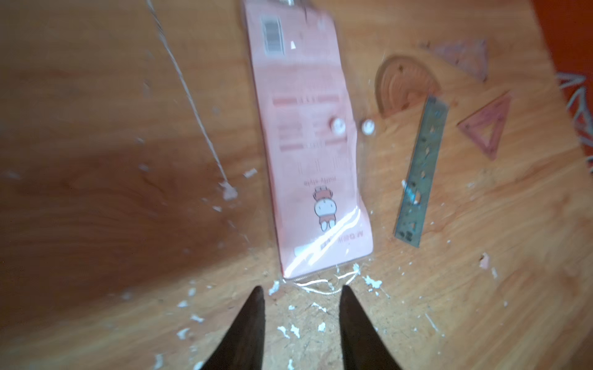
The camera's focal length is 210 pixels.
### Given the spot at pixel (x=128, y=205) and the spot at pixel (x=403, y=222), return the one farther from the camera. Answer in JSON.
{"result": "spot at pixel (x=403, y=222)"}

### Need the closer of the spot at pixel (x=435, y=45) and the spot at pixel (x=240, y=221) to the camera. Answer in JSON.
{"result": "spot at pixel (x=240, y=221)"}

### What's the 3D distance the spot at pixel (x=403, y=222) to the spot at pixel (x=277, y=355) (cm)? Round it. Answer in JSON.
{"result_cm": 15}

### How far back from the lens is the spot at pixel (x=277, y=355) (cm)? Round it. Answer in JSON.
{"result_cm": 15}

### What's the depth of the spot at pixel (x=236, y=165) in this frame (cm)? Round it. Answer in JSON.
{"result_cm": 16}

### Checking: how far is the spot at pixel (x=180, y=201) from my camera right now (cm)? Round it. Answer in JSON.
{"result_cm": 15}

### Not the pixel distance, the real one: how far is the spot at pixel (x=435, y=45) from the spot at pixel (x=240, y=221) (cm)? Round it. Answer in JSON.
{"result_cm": 30}

